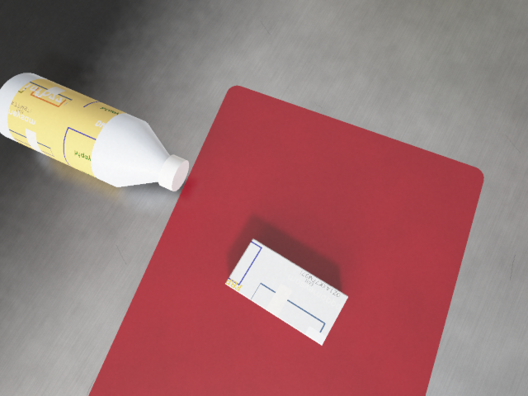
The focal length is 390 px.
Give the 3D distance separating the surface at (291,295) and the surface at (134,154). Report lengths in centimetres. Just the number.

17.6

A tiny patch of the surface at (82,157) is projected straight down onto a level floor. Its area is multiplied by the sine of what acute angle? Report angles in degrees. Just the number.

41

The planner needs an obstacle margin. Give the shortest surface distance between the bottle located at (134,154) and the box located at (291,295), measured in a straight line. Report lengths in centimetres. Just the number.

8.2

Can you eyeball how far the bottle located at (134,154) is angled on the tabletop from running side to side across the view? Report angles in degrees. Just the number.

24

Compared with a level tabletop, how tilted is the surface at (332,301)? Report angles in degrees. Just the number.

0

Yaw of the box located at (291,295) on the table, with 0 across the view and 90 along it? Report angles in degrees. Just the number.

31

